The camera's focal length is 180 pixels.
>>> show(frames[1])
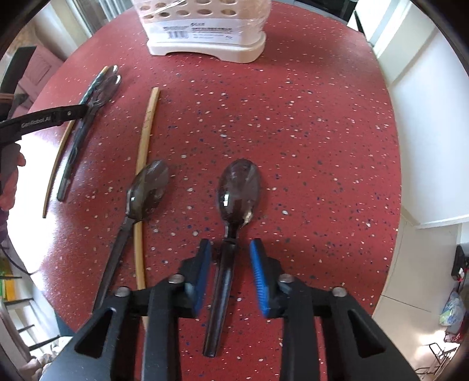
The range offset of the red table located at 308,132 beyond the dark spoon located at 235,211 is 2.0 cm.
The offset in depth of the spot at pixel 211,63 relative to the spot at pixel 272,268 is 7.8 cm.
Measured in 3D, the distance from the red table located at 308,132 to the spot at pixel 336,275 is 12.8 cm.
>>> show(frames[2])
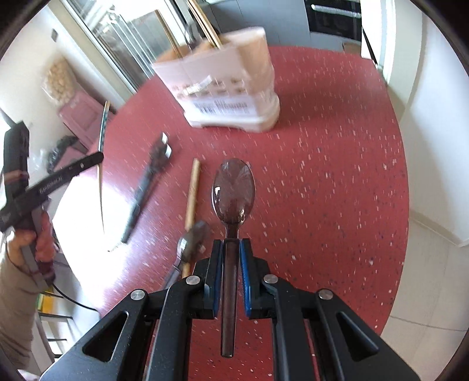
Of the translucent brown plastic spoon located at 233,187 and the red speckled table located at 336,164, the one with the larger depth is the red speckled table.
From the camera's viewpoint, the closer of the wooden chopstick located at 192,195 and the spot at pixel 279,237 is the spot at pixel 279,237.
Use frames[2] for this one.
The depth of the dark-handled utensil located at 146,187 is 26.6 cm.
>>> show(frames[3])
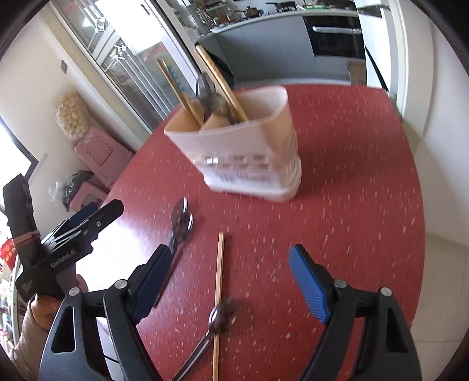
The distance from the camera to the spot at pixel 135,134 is 109.8 cm.
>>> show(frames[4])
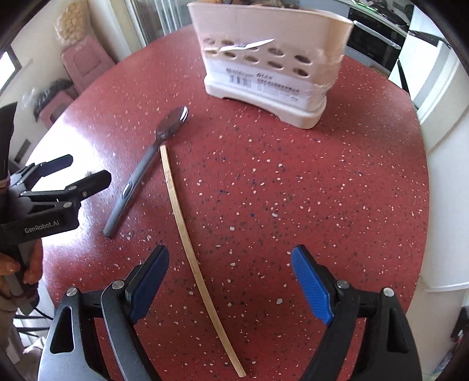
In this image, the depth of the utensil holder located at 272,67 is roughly 13.3 cm.
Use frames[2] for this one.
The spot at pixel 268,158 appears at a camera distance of 21.9 cm.
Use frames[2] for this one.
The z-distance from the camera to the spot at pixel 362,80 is 23.1 cm.
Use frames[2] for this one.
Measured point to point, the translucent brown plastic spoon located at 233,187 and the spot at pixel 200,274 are 6.5 cm apart.
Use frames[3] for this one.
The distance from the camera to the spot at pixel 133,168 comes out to 51.5 cm.
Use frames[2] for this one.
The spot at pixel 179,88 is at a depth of 21.0 cm.
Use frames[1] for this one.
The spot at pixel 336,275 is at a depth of 12.2 cm.
